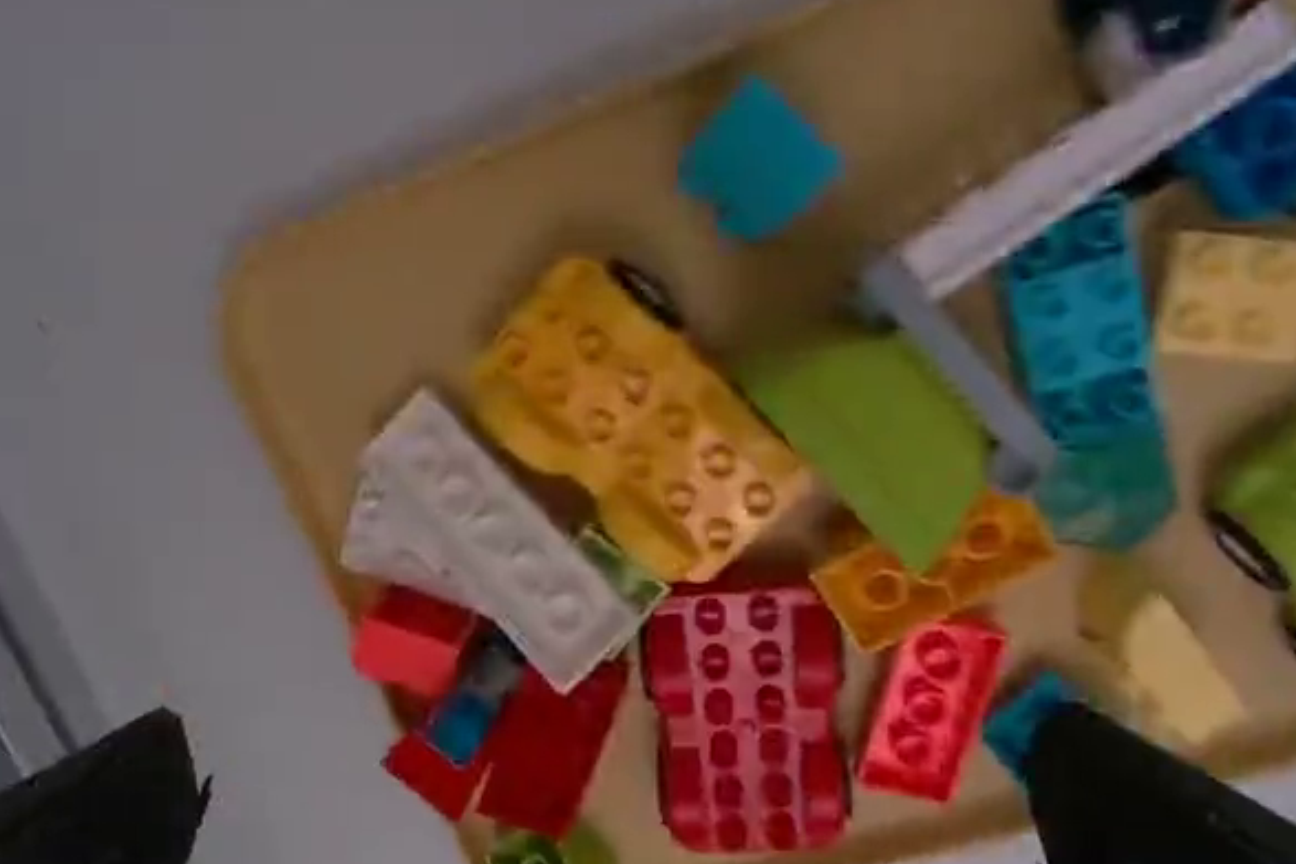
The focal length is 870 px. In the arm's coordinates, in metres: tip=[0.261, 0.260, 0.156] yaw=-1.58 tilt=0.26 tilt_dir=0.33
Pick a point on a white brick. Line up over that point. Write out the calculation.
White brick: pixel (502, 540)
Going straight down, the gripper lands at: (662, 444)
Gap right in the picture ≈ -0.048 m
Gap up in the picture ≈ -0.030 m
Picture right, in the arm's axes = (cos(yaw), sin(yaw)) = (cos(-1.58), sin(-1.58)) = (-0.009, -1.000)
Picture up, in the arm's axes = (-sin(yaw), cos(yaw)) = (1.000, -0.009)
Move = gap right · picture right + gap up · picture up = -0.048 · (-0.009, -1.000) + (-0.030) · (1.000, -0.009) = (-0.030, 0.048) m
Target = tip + move = (0.261, 0.260) + (-0.030, 0.048) = (0.231, 0.308) m
Distance to move = √((-0.030)² + 0.048²) = 0.057 m
Lined up already (within 0.02 m)? 0.057 ≥ 0.02, so no
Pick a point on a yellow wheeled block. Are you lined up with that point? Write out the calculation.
Yellow wheeled block: pixel (639, 423)
Going straight down, the gripper lands at: (662, 444)
Gap right in the picture ≈ -0.007 m
Gap up in the picture ≈ 0.006 m
Picture right, in the arm's axes = (cos(yaw), sin(yaw)) = (cos(-1.58), sin(-1.58)) = (-0.009, -1.000)
Picture up, in the arm's axes = (-sin(yaw), cos(yaw)) = (1.000, -0.009)
Move = gap right · picture right + gap up · picture up = -0.007 · (-0.009, -1.000) + 0.006 · (1.000, -0.009) = (0.006, 0.007) m
Target = tip + move = (0.261, 0.260) + (0.006, 0.007) = (0.267, 0.267) m
Distance to move = √(0.006² + 0.007²) = 0.009 m
Lined up (within 0.02 m)? 0.009 < 0.02, so yes
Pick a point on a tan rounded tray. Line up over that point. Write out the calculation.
Tan rounded tray: pixel (363, 310)
Going straight down, the gripper lands at: (662, 444)
Gap right in the picture ≈ -0.094 m
Gap up in the picture ≈ 0.036 m
Picture right, in the arm's axes = (cos(yaw), sin(yaw)) = (cos(-1.58), sin(-1.58)) = (-0.009, -1.000)
Picture up, in the arm's axes = (-sin(yaw), cos(yaw)) = (1.000, -0.009)
Move = gap right · picture right + gap up · picture up = -0.094 · (-0.009, -1.000) + 0.036 · (1.000, -0.009) = (0.037, 0.094) m
Target = tip + move = (0.261, 0.260) + (0.037, 0.094) = (0.298, 0.354) m
Distance to move = √(0.037² + 0.094²) = 0.101 m
Lined up already (within 0.02 m)? 0.101 ≥ 0.02, so no
